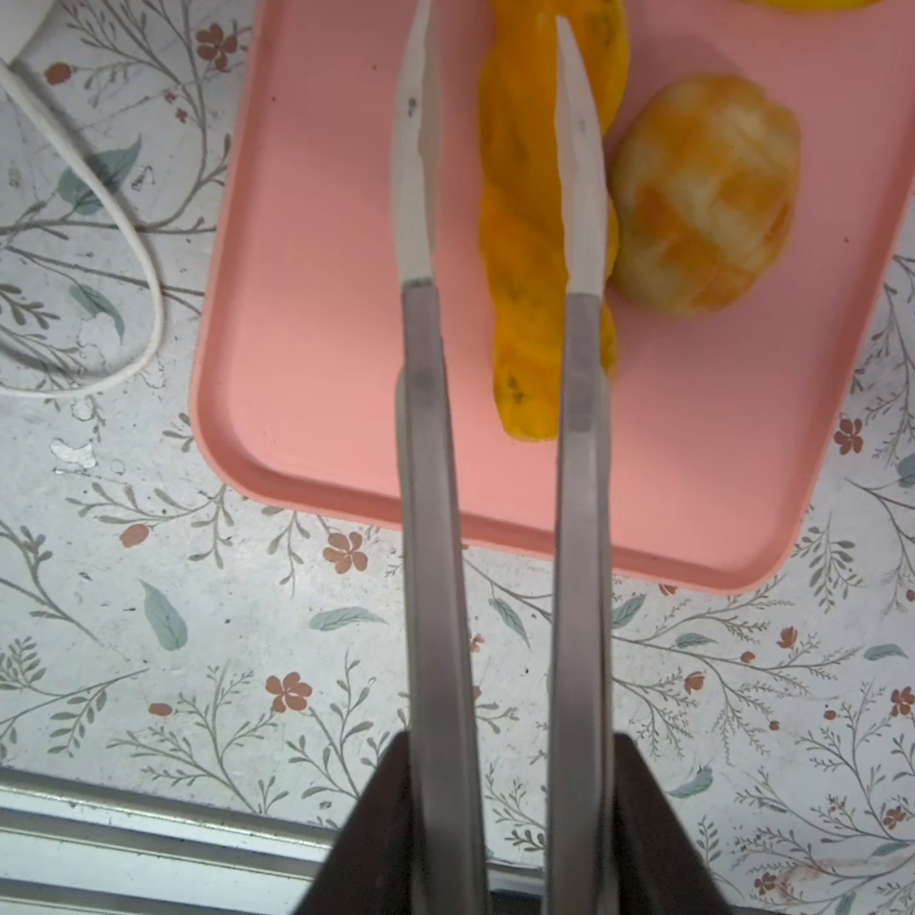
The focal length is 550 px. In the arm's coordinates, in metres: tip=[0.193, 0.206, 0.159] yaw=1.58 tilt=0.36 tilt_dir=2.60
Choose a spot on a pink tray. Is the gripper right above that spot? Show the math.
Pink tray: pixel (729, 387)
Where the gripper would land: (510, 765)
Error right in the picture ≈ 0.132 m
Error up in the picture ≈ 0.052 m
Picture right, in the arm's axes = (cos(yaw), sin(yaw)) = (cos(1.58), sin(1.58)) = (-0.009, 1.000)
Picture up, in the arm's axes = (-sin(yaw), cos(yaw)) = (-1.000, -0.009)
Move = error right × picture right + error up × picture up = 0.132 × (-0.009, 1.000) + 0.052 × (-1.000, -0.009) = (-0.053, 0.132) m
Target = tip + move = (0.193, 0.206) + (-0.053, 0.132) = (0.140, 0.338) m
Distance to move = √((-0.053)² + 0.132²) = 0.142 m
Lined up (within 0.02 m)? 0.142 ≥ 0.02, so no
